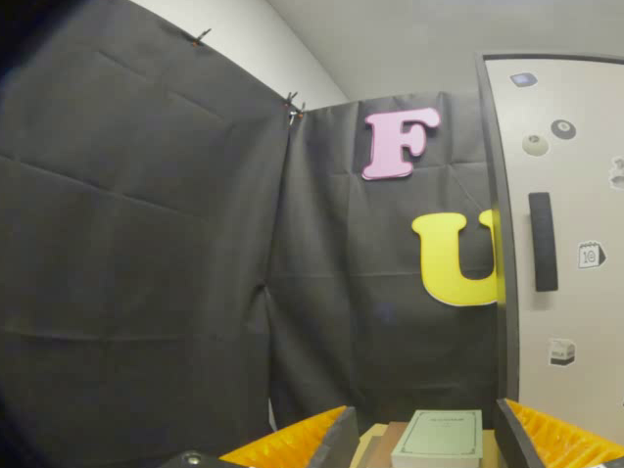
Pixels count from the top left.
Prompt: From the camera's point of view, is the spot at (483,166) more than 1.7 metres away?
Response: No.

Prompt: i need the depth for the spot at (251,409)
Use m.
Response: Around 0.888 metres.

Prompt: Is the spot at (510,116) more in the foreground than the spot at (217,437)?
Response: Yes.

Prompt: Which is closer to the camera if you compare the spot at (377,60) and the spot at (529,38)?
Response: The spot at (529,38).

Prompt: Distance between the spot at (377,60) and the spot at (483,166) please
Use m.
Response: Around 2.110 metres.

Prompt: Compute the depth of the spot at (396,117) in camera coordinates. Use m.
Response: Around 1.173 metres.

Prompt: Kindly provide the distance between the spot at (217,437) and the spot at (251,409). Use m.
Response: Around 0.178 metres.

